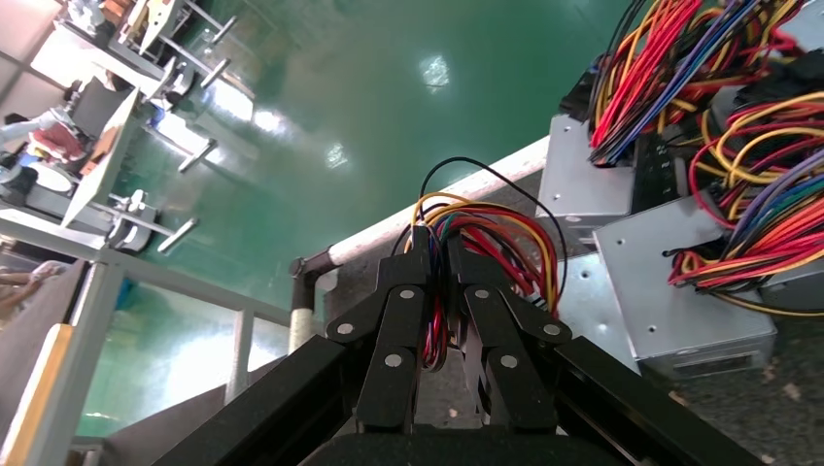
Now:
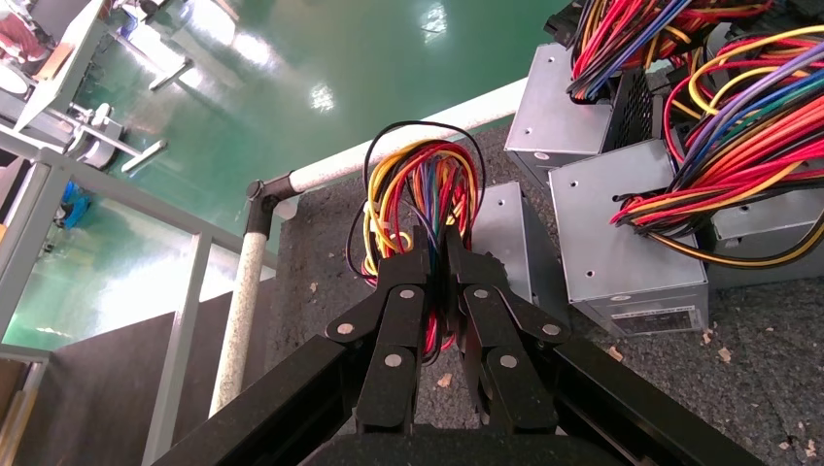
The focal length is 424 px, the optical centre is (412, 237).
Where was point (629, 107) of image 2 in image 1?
[646, 164]
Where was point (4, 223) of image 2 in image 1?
[70, 323]
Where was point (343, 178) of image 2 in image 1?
[379, 246]
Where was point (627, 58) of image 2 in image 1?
[642, 127]
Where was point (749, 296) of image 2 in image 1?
[804, 328]
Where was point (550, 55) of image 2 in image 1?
[565, 125]
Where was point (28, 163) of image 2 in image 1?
[88, 264]
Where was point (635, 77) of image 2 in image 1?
[648, 138]
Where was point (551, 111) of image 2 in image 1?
[575, 177]
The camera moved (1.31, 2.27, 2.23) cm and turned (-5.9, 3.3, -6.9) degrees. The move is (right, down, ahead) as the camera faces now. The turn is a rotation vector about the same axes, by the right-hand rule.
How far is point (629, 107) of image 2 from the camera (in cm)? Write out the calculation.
Match in image 1: (646, 164)
Lens distortion: small
With the camera's turn undone = (646, 164) rotated by (5.9, -3.3, 6.9) degrees = (629, 148)
Parallax in y = 148 - 107 = 41 px
Pixels from centre = 148 - 237 = -89 px
Depth = (focal length · move down - pixels from centre · move ahead) / parallax = (424 · 2.27 - (-89) · 2.23) / 41 = (962.48 - (-198.47)) / 41 = 1160.95 / 41 = 28.3 cm
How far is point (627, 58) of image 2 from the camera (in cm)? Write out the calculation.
Match in image 1: (642, 127)
Lens distortion: small
With the camera's turn undone = (642, 127) rotated by (5.9, -3.3, 6.9) degrees = (631, 111)
Parallax in y = 111 - 58 = 53 px
Pixels from centre = 111 - 237 = -126 px
Depth = (focal length · move down - pixels from centre · move ahead) / parallax = (424 · 2.27 - (-126) · 2.23) / 53 = (962.48 - (-280.98)) / 53 = 1243.46 / 53 = 23.5 cm
